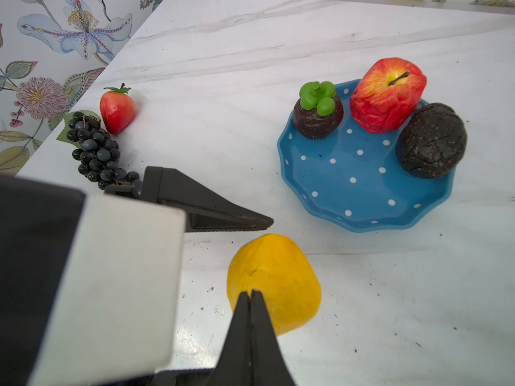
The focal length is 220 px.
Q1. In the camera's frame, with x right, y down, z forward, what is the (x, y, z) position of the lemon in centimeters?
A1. (1.1, 4.1, 11.3)

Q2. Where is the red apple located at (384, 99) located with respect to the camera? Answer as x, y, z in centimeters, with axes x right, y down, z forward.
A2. (14.3, -8.4, 22.9)

